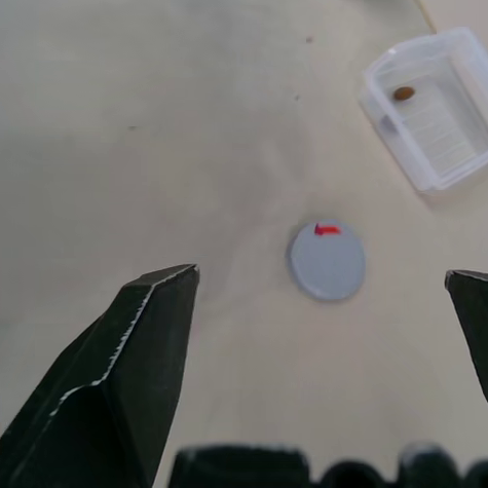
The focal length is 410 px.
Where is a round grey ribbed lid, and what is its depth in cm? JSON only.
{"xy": [326, 252], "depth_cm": 23.6}
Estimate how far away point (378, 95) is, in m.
0.280
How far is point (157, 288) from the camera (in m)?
0.076
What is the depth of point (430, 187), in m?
0.279
